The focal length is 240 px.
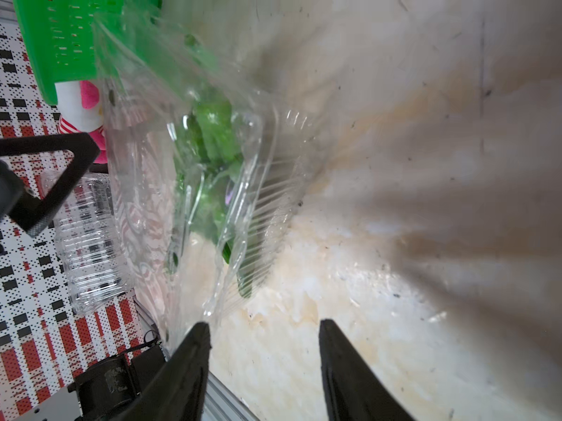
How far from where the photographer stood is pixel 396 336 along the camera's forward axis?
12.3 cm

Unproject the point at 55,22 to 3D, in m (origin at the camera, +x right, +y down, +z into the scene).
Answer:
(-0.166, -0.129, 0.157)

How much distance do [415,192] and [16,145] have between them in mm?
230

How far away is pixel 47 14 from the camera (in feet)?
0.49

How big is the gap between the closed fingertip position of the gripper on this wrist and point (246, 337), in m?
0.15

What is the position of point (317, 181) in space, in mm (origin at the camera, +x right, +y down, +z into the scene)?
(20, -16, 136)

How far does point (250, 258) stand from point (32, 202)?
0.16 m

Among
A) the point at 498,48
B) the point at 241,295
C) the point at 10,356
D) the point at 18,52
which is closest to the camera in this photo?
the point at 498,48

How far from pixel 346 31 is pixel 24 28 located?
0.711 ft

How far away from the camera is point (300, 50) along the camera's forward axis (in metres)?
0.12

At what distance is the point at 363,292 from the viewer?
0.13m

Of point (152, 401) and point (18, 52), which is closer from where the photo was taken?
point (152, 401)

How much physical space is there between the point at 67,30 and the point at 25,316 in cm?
66.1

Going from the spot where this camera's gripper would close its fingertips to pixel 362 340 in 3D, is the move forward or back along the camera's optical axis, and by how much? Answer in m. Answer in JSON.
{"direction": "forward", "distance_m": 0.042}

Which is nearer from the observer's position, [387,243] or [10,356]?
[387,243]

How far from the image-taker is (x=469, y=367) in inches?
4.11

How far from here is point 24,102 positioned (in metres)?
0.54

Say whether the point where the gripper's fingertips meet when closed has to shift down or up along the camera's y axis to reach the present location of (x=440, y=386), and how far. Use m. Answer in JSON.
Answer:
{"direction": "down", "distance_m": 0.024}

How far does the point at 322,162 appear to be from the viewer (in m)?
0.13

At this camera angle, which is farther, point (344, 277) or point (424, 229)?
point (344, 277)

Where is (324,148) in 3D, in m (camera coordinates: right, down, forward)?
(0.022, -0.031, 0.127)

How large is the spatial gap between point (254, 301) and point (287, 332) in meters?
0.04

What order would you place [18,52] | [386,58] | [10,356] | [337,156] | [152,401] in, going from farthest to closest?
1. [18,52]
2. [10,356]
3. [337,156]
4. [386,58]
5. [152,401]

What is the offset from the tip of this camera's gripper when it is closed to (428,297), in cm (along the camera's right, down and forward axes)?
(7.2, -1.4, 1.4)

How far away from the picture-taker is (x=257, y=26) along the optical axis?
0.14m

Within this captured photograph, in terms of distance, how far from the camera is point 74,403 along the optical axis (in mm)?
321

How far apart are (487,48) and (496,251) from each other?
6.3 cm
